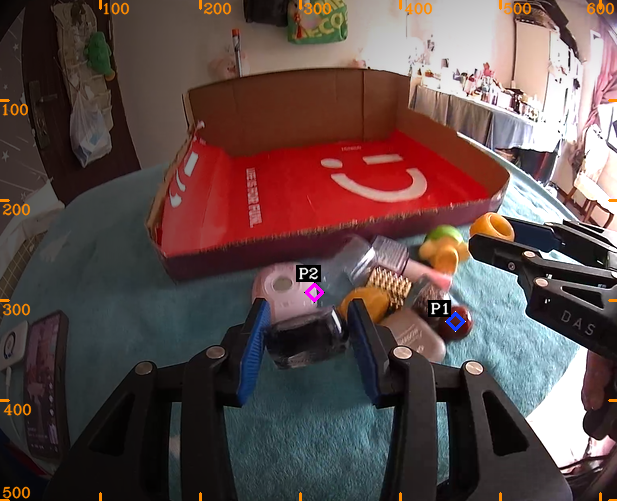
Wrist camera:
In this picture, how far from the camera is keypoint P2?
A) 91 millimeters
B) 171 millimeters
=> B
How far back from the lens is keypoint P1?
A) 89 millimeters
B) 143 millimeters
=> B
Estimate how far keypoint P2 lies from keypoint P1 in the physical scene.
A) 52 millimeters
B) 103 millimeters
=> B
